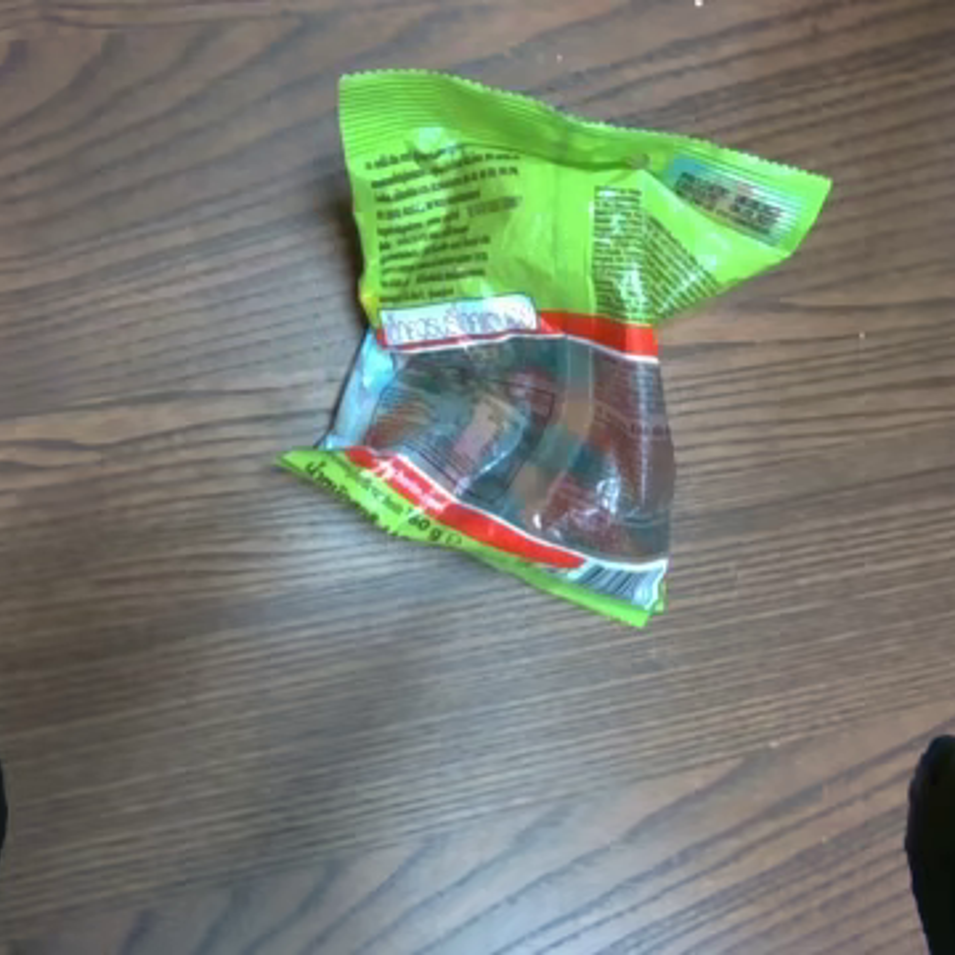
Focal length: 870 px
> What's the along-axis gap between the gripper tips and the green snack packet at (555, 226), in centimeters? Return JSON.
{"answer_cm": 18.3}
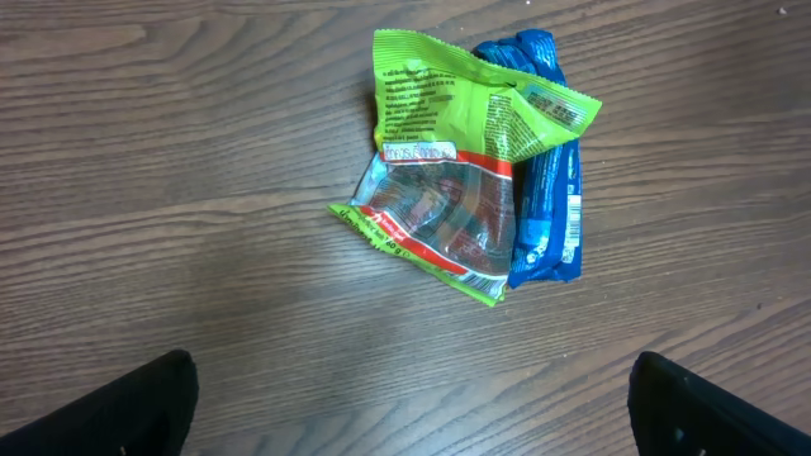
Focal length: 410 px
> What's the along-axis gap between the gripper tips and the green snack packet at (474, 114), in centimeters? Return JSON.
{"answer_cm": 18.1}
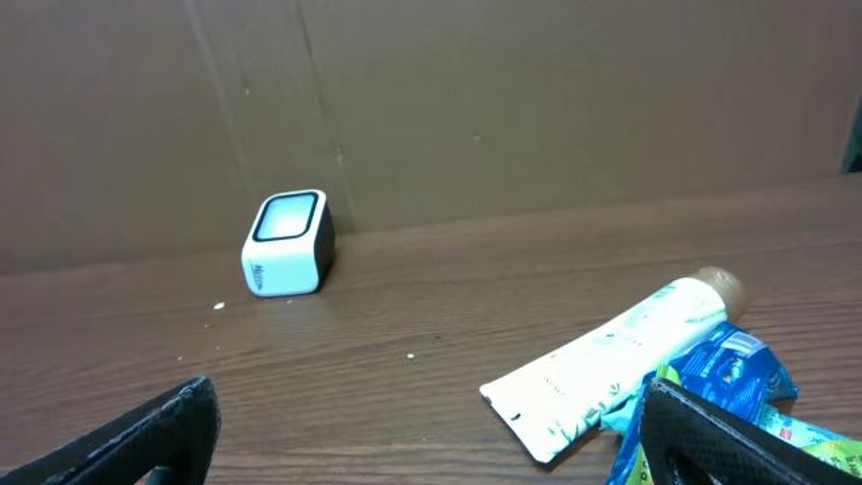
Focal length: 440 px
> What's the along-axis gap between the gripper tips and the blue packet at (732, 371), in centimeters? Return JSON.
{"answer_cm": 12.5}
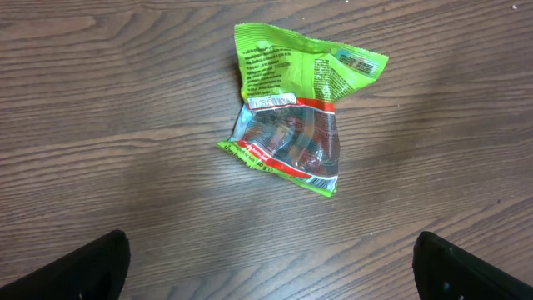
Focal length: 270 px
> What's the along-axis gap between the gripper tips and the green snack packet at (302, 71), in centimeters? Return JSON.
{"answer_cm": 18.4}
